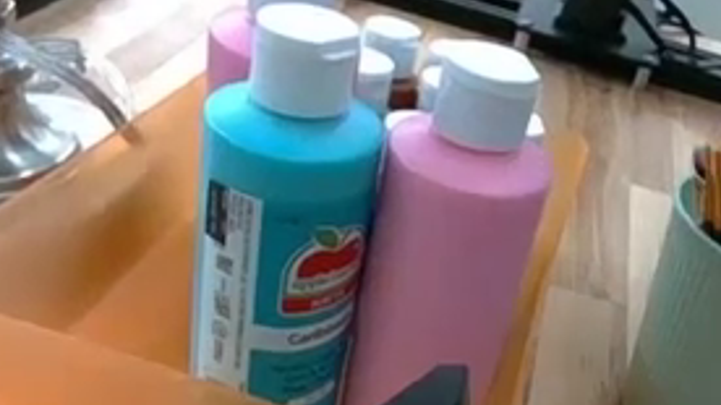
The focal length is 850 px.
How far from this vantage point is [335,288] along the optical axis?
0.255 m

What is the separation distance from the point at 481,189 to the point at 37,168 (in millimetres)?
225

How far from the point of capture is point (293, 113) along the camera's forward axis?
0.232m

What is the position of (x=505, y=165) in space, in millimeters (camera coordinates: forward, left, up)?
(233, -40, 10)

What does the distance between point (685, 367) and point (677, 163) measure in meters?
0.308

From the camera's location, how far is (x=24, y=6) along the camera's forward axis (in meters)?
0.614

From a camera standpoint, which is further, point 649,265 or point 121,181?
point 649,265

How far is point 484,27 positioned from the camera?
0.747 meters

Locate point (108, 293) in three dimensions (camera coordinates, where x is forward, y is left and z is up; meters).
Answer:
(0.382, 0.104, -0.040)

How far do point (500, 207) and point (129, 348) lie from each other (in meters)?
0.190

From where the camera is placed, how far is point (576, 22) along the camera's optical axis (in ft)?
2.377

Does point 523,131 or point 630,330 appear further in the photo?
point 630,330

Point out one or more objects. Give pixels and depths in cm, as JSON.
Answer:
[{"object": "teal bottle", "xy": [275, 212], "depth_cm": 23.5}, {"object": "pink bottle", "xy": [458, 226], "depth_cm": 23.2}]

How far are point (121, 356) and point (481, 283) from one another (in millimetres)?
103

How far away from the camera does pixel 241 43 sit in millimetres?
284

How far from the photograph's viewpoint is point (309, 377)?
10.77 inches

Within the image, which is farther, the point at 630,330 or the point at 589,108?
the point at 589,108

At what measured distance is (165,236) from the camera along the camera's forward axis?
0.417 metres
